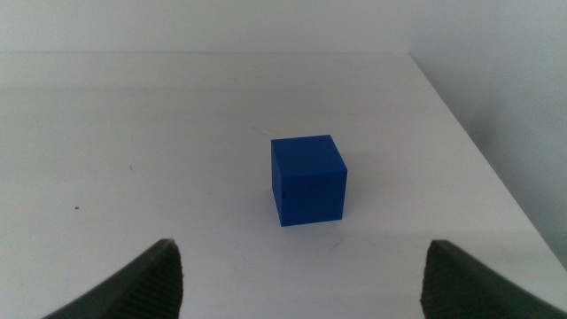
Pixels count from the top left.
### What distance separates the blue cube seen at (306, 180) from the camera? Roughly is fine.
Around 11in

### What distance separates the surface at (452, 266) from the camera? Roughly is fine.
Around 4in

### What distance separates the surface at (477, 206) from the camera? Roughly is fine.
Around 13in

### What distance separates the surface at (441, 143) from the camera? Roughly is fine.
Around 16in

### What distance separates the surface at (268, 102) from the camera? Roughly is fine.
Around 19in

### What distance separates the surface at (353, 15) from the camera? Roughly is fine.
Around 23in

